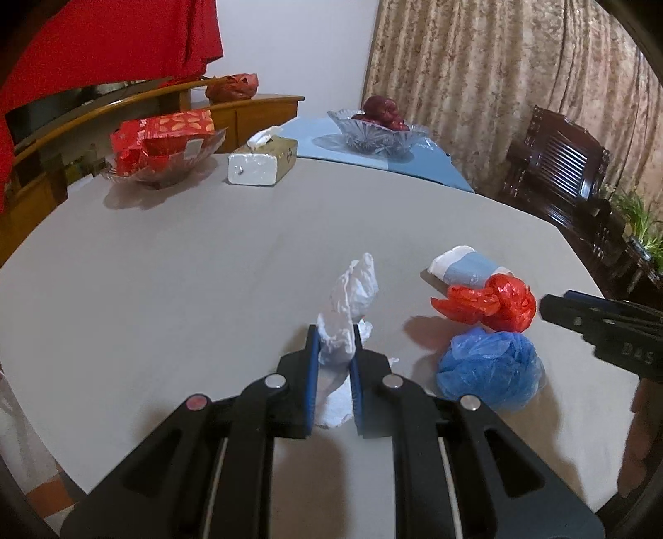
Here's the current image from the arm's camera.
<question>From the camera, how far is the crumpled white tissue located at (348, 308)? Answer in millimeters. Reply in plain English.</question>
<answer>Measured from the camera, the crumpled white tissue located at (348, 308) is 109 millimeters away.</answer>
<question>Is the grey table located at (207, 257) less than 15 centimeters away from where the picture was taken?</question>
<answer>nope</answer>
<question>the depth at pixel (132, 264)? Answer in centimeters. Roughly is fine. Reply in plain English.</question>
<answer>Measured from the camera, pixel (132, 264) is 23 centimeters away.</answer>
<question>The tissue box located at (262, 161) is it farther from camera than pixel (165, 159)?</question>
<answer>yep</answer>
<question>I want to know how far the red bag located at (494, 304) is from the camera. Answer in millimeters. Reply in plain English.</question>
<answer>In this image, the depth of the red bag located at (494, 304) is roughly 167 millimeters.</answer>
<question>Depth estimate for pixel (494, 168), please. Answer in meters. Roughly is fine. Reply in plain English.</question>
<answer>Pixel (494, 168) has a depth from the camera of 1.73 meters.</answer>
